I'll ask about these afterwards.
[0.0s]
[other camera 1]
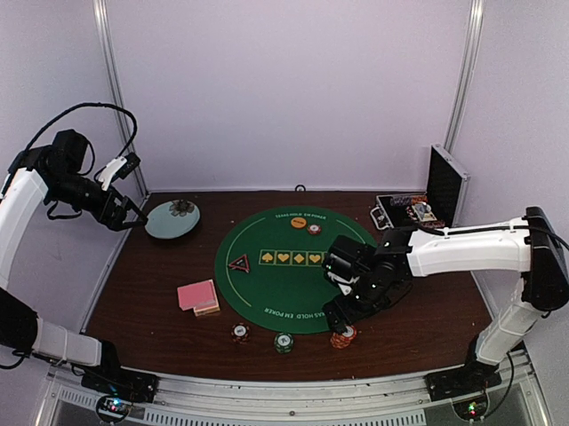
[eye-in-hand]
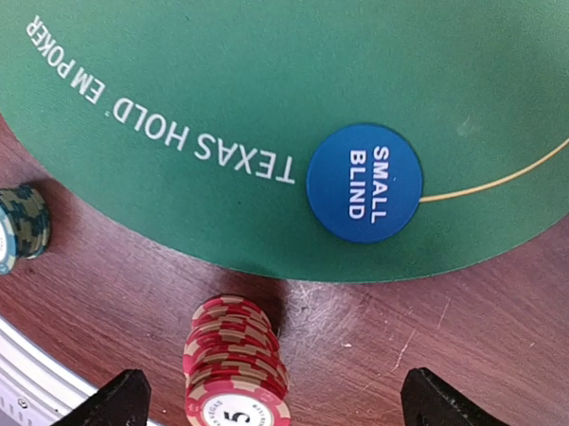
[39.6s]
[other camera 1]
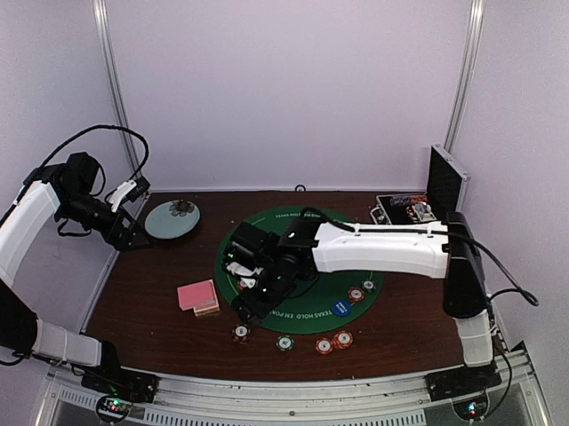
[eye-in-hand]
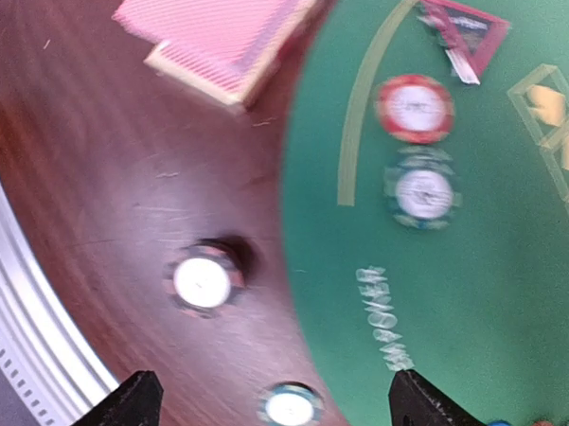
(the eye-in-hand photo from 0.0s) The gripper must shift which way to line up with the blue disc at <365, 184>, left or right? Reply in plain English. From what I can see, right.
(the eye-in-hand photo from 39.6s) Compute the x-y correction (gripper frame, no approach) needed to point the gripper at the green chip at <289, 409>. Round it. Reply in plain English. Adjust 1 centimetre to the right and 10 centimetres down.
